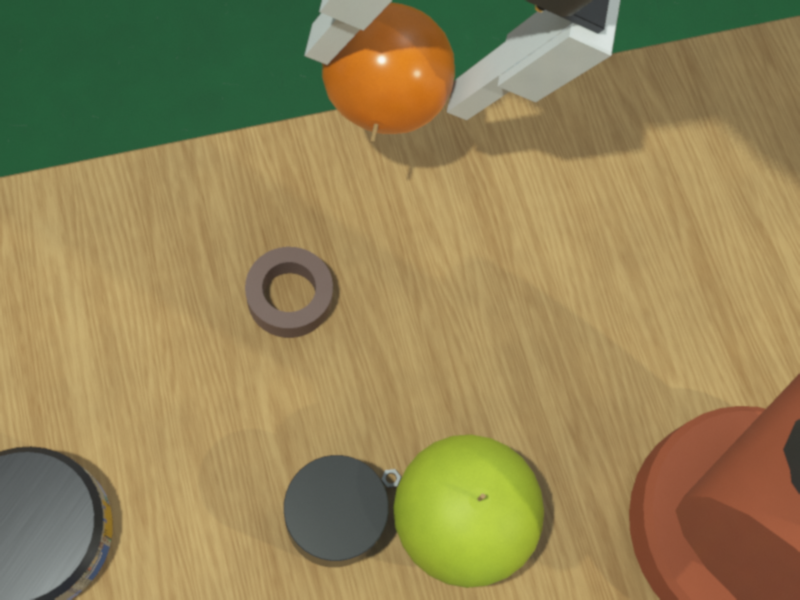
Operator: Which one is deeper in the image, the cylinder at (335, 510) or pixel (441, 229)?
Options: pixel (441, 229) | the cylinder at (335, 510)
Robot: pixel (441, 229)
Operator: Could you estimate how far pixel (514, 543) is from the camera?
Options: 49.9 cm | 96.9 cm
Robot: 49.9 cm
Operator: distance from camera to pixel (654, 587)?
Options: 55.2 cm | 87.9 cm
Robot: 55.2 cm
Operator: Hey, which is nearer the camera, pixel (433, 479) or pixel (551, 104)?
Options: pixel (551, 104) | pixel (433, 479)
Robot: pixel (433, 479)
